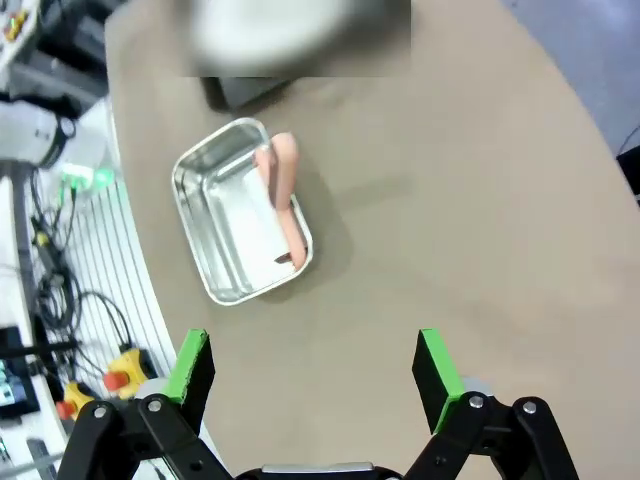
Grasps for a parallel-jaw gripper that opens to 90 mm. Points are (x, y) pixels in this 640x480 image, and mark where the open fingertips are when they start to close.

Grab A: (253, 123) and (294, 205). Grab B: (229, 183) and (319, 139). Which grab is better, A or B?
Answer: B

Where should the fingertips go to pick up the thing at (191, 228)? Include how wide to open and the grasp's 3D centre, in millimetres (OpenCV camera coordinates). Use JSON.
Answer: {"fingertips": [[230, 177], [313, 144]], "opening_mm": 75, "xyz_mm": [-41, -68, 281]}

